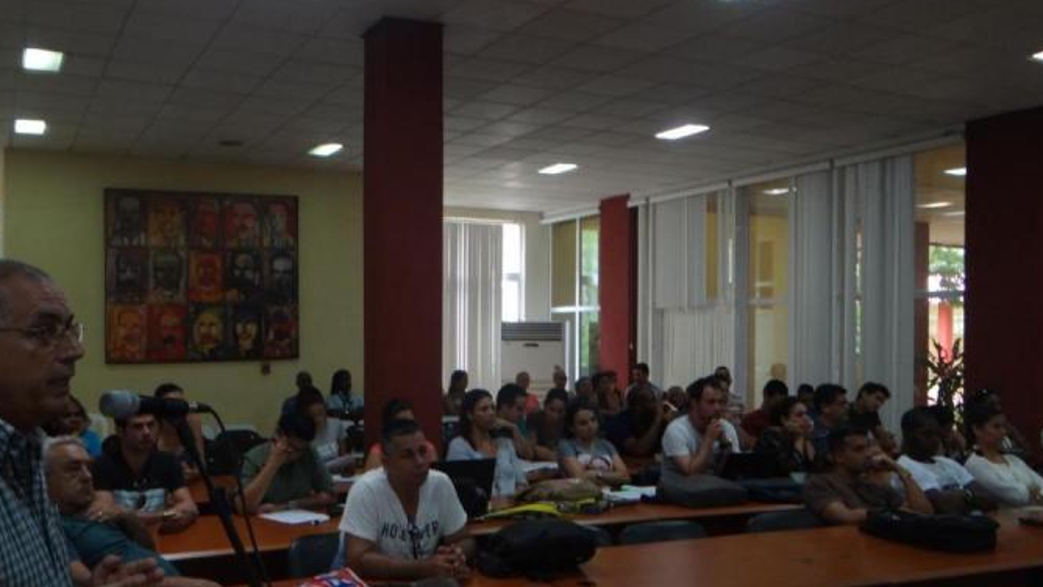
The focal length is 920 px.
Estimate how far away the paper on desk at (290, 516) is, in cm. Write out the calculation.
Edge pixels: (259, 516), (330, 517)
Physical size across the line of sight ≈ 34.8 cm
Size in the image = √((330 − 259)² + (517 − 516)²) = 71 px
Depth = focal length × physical size ÷ size in the image = 920 × 34.8 ÷ 71 = 450.9 cm
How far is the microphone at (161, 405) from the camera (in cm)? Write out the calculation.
Edge pixels: (98, 405), (205, 405)
Physical size across the line of sight ≈ 18.0 cm
Size in the image = 205 − 98 = 107 px
Depth = focal length × physical size ÷ size in the image = 920 × 18.0 ÷ 107 = 154.8 cm
